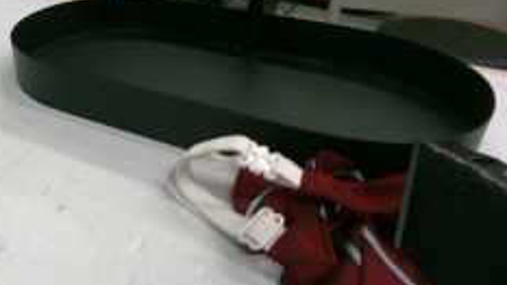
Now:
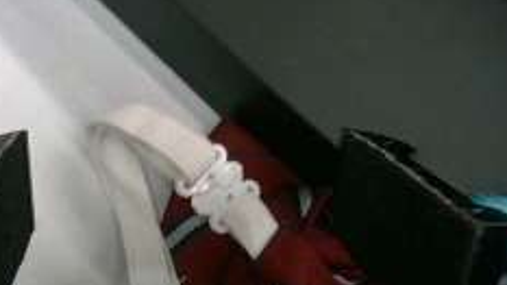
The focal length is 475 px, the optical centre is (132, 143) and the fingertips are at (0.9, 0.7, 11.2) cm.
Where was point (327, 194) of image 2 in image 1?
[321, 157]
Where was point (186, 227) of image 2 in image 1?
[253, 205]
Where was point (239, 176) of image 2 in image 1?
[268, 151]
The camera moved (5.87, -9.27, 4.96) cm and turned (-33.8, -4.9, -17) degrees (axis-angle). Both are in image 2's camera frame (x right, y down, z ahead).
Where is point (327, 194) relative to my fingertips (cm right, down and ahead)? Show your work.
In image 1: (321, 157)
Lens distortion: small
Corrected for the turn = (321, 157) rotated by (33.8, 4.9, 17) degrees = (432, -77)
Disparity in y = -77 - 194 = -271 px
Pixels from centre = -77 - 143 = -220 px
Depth = (focal length × move down - pixels from centre × move ahead) / disparity = (475 × (-9.27) - (-220) × 4.96) / (-271) = (-4403.25 - (-1091.2)) / (-271) = -3312.05 / (-271) = 12.2 cm
Right of the camera = (x - centre x) × depth / focal length = (327 - 132) × 12.2 / 475 = 5.0 cm
Down from the camera = (y - centre y) × depth / focal length = (194 - 143) × 12.2 / 475 = 1.3 cm
From the fingertips = (right, down, depth) - fingertips = (5.0, 1.3, 12.2) - (0.9, 0.7, 11.2) = (4.1, 0.6, 1.0) cm
Between the fingers? maybe
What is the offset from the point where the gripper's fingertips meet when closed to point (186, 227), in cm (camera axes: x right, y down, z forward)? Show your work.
In image 1: (253, 205)
Lens distortion: small
Corrected for the turn = (253, 205) rotated by (33.8, 4.9, 17) degrees = (329, -44)
Disparity in y = -44 - 227 = -271 px
Pixels from centre = -44 - 143 = -187 px
Depth = (focal length × move down - pixels from centre × move ahead) / disparity = (475 × (-9.27) - (-187) × 4.96) / (-271) = (-4403.25 - (-927.52)) / (-271) = -3475.73 / (-271) = 12.8 cm
Right of the camera = (x - centre x) × depth / focal length = (186 - 132) × 12.8 / 475 = 1.5 cm
Down from the camera = (y - centre y) × depth / focal length = (227 - 143) × 12.8 / 475 = 2.3 cm
From the fingertips = (right, down, depth) - fingertips = (1.5, 2.3, 12.8) - (0.9, 0.7, 11.2) = (0.6, 1.6, 1.6) cm
Between the fingers? no
